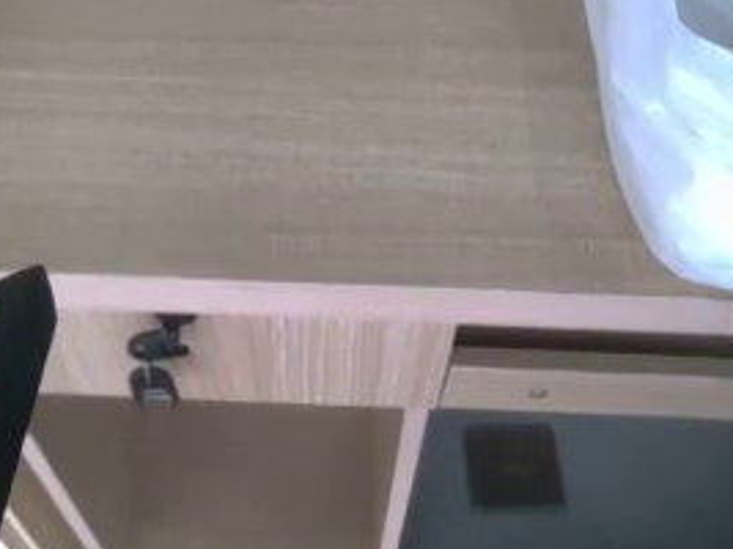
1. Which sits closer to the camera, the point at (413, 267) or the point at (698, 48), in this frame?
The point at (698, 48).
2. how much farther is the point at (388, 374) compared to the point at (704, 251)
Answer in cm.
Approximately 11.3 cm.
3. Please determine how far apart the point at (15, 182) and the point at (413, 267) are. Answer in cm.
Approximately 18.6 cm.
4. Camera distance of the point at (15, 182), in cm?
Approximately 40.7 cm.
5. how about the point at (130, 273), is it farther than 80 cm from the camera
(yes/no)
No.
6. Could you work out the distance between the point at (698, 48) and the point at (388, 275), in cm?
Approximately 14.7 cm.
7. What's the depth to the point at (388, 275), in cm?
Approximately 39.1 cm.
